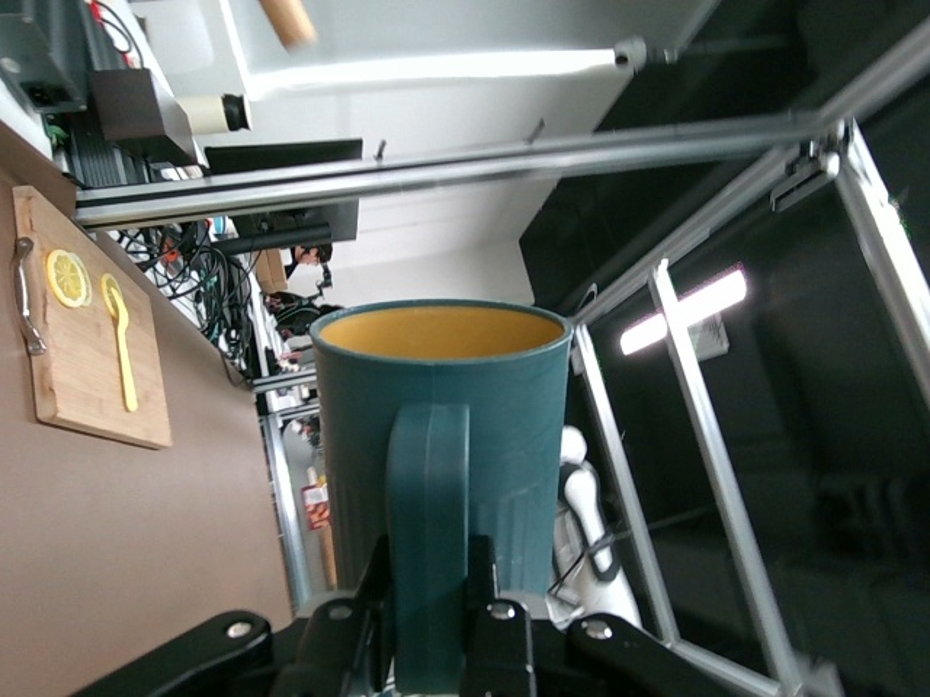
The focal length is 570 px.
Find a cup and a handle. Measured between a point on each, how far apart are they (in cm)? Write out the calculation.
Cup: pixel (509, 420), depth ≈ 14.3 cm
Handle: pixel (429, 508), depth ≈ 12.3 cm
Gap in the image plane ≈ 2.5 cm
Depth gap = 14.3 - 12.3 = 2.0 cm
Total distance = √(gap in the image plane² + depth gap²) = √(2.5² + 2.0²) = 3.2 cm
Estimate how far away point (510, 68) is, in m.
3.48
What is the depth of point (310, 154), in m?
1.18
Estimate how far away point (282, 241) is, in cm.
139.3
